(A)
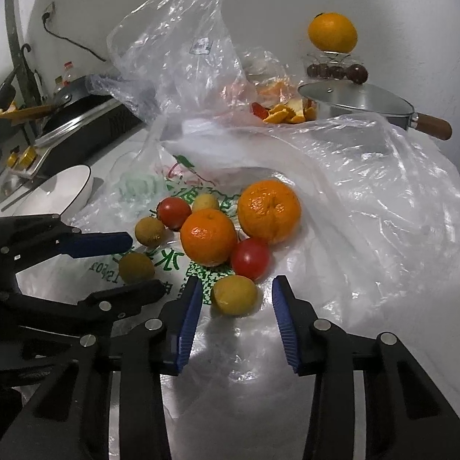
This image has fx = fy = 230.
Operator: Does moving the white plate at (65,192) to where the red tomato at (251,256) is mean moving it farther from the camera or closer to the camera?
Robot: closer
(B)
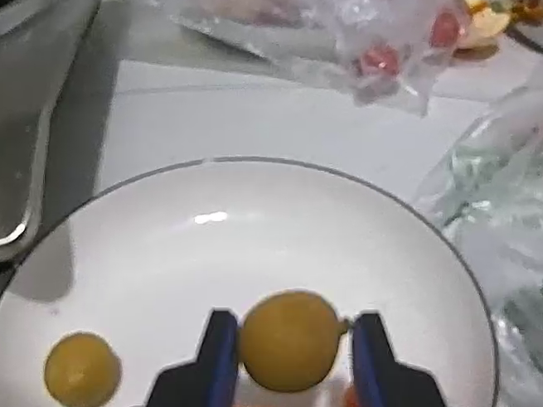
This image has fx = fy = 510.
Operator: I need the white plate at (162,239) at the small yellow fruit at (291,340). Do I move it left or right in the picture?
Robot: right
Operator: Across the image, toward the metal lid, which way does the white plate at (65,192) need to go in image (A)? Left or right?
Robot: right
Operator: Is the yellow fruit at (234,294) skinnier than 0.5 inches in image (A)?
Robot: nope
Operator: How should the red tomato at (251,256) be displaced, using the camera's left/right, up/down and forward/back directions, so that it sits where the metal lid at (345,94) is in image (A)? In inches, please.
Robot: 5 to the right, then 7 up, then 4 forward
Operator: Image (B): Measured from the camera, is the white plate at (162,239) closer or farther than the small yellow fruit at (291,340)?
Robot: farther
